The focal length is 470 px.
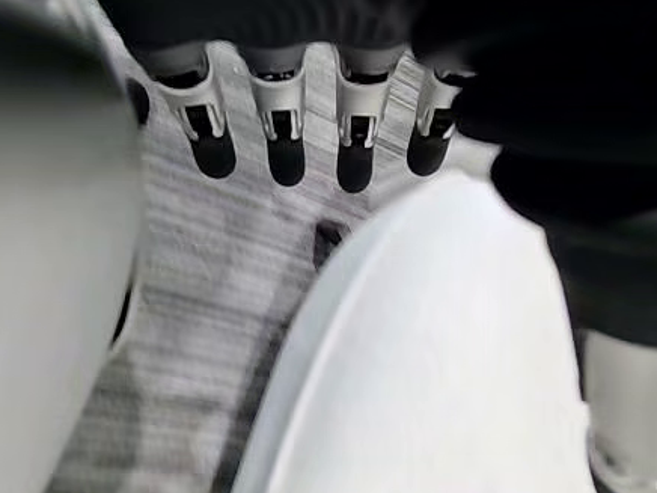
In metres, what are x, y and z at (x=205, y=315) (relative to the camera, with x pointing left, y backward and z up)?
(0.160, -0.626, -0.092)

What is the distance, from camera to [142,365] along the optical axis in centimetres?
59.0

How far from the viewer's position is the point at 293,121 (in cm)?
18.2

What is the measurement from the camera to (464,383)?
29.9cm

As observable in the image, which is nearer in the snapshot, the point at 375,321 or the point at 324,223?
the point at 375,321

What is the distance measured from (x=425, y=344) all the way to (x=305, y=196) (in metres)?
0.42

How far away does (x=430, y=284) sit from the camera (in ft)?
1.05

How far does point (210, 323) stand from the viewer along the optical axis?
627 millimetres

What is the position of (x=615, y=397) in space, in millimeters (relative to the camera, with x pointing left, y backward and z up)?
(-42, -66, -22)

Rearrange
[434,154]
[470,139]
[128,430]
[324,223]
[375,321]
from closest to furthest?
1. [470,139]
2. [434,154]
3. [375,321]
4. [128,430]
5. [324,223]

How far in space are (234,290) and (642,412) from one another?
1.986ft

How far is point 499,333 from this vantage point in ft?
1.03

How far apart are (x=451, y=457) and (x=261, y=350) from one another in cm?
40.4

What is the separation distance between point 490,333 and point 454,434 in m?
0.07

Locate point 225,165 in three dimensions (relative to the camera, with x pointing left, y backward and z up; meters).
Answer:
(0.040, -0.191, 0.031)

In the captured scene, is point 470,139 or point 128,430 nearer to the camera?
point 470,139

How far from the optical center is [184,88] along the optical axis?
5.09 inches

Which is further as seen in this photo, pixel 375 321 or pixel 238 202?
pixel 238 202

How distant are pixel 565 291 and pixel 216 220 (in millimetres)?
613

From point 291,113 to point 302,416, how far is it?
21.1 cm

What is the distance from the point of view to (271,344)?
2.150 ft

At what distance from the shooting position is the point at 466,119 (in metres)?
0.06

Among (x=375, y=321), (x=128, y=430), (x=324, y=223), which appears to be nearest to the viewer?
(x=375, y=321)
